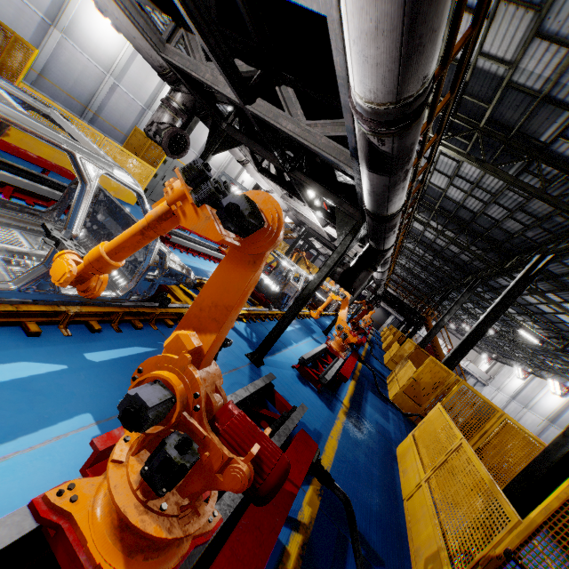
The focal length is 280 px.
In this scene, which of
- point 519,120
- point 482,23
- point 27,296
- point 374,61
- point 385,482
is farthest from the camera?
point 519,120

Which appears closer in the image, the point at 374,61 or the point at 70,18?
the point at 374,61

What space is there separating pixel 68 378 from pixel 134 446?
158cm

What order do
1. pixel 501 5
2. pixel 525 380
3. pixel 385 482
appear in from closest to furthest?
pixel 385 482 → pixel 501 5 → pixel 525 380

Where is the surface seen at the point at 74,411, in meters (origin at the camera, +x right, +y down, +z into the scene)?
(-1.81, 1.09, 2.44)

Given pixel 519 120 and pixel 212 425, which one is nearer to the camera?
pixel 212 425

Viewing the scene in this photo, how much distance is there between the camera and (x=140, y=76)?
24016 millimetres

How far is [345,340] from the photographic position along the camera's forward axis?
31.6ft

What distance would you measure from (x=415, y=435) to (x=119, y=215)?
7.29 m

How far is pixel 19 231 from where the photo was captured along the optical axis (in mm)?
3529

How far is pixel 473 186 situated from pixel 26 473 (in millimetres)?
15397

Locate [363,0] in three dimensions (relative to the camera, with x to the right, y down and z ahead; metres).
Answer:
(0.33, -1.18, 1.18)

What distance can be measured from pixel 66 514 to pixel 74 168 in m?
2.35

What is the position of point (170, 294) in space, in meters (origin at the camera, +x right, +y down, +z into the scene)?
(-2.17, 0.19, 5.39)

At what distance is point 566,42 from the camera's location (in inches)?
236

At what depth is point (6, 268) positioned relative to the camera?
275cm

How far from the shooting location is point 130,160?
29.6 ft

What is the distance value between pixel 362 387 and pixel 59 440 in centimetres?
887

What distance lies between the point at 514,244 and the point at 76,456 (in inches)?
716

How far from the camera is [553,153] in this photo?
847cm

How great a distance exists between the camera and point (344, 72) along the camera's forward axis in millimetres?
1937

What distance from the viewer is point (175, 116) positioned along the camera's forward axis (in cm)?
563

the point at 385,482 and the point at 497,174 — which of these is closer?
the point at 385,482
